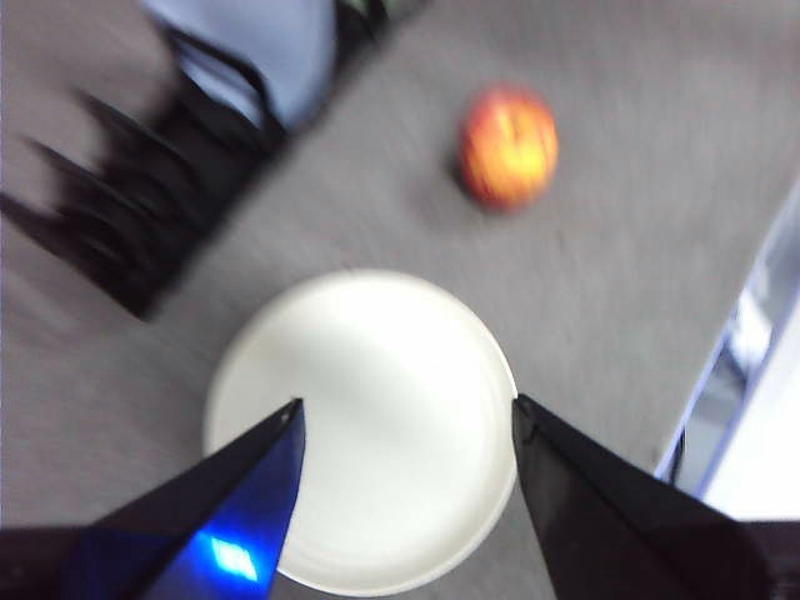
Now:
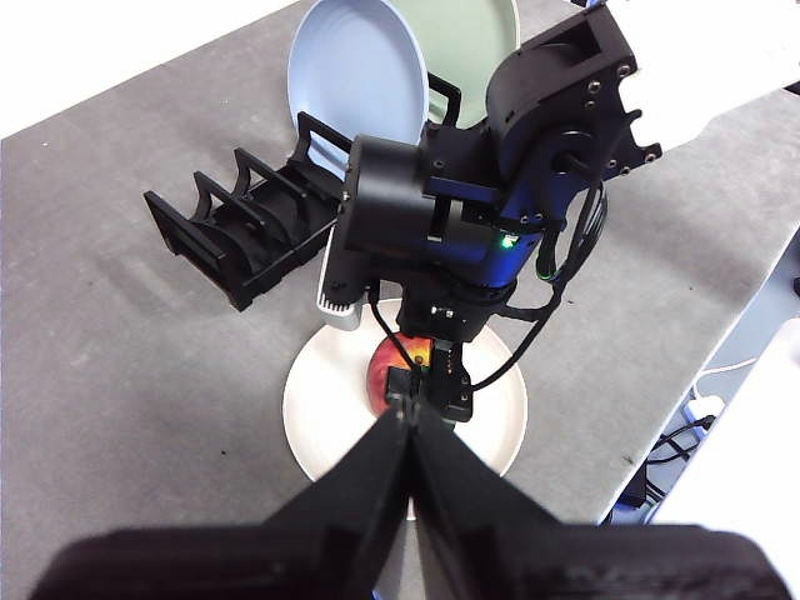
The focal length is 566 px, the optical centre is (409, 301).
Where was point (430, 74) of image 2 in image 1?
out of view
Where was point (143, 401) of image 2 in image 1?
[39, 463]
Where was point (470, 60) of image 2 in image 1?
out of view
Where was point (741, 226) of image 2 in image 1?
[777, 105]
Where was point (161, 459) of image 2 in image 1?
hidden
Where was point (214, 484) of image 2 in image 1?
hidden
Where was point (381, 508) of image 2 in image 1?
on the gripper
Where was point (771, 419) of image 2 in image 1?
out of view
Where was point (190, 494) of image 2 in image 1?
hidden
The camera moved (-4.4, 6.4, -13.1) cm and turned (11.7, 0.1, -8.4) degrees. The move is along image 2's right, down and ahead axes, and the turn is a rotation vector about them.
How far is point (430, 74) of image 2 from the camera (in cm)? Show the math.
Same point in image 1: out of view, so can't triangulate
Depth by eye ~ 66.5 cm
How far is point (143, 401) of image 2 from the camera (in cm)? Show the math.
Same point in image 1: (39, 463)
Lens distortion: small
Corrected for the turn = (39, 463) rotated by (-11.7, -0.1, 8.4) degrees = (-20, 535)
Parallax in x = -20 - 143 = -163 px
Pixels from centre = -20 - 409 = -429 px
Depth = (focal length * move right - pixels from centre * move ahead) / parallax = (566 * (-4.4) - (-429) * (-13.1)) / (-163) = (-2490.4 - 5619.9) / (-163) = -8110.3 / (-163) = 49.8 cm
